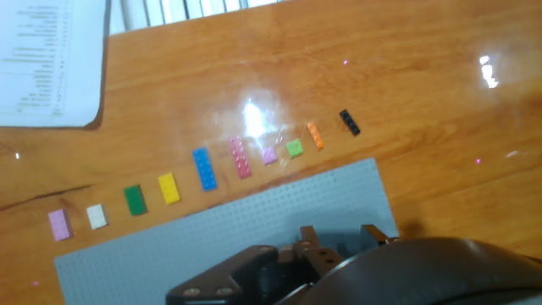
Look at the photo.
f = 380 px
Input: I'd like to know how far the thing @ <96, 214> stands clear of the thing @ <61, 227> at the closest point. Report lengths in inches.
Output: 0.9
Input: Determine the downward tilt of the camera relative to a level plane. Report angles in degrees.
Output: 87
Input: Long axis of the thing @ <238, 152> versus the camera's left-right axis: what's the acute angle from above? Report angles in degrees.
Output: 71
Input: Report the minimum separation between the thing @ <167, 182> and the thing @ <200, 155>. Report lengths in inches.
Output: 1.1
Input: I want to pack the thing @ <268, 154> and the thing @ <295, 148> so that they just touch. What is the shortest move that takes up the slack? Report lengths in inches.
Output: 0.6
